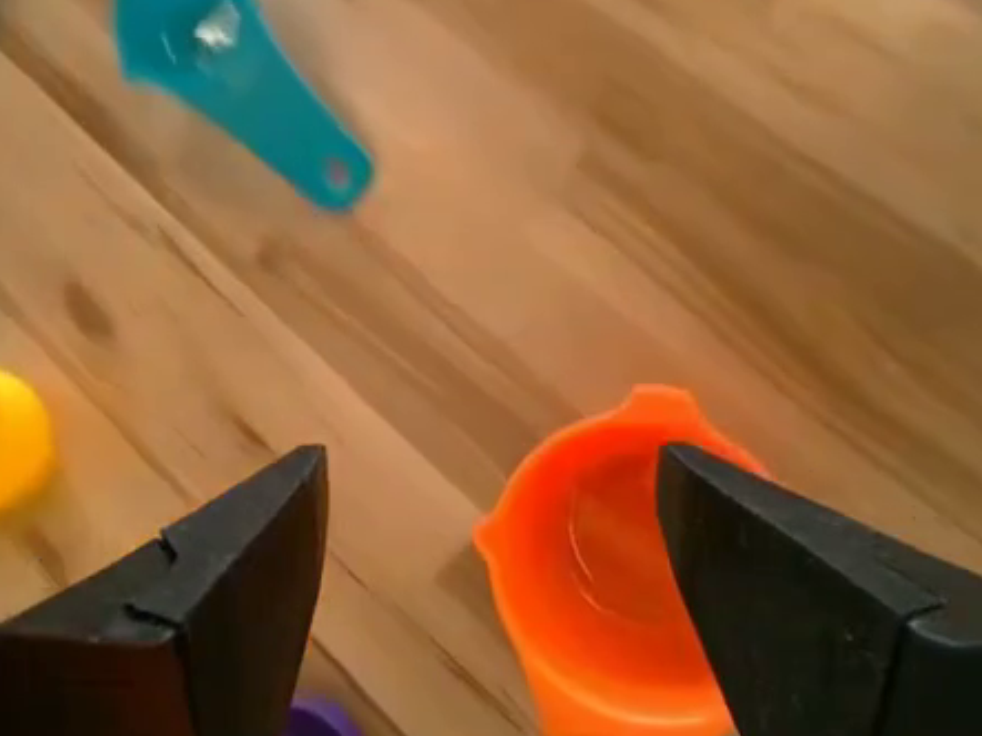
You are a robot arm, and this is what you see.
Query: What forward distance along the gripper's axis separates the fingertips from the orange cup located at (621, 568)? A rough figure will do.
Result: 112 mm
Query: Is the orange cup located at (621, 568) located on the left relative to the gripper in this image?
Result: no
Query: Using the camera on my hand, how far up or down is the orange cup located at (621, 568) from where I point? A rough figure will do.
Result: down by 103 mm
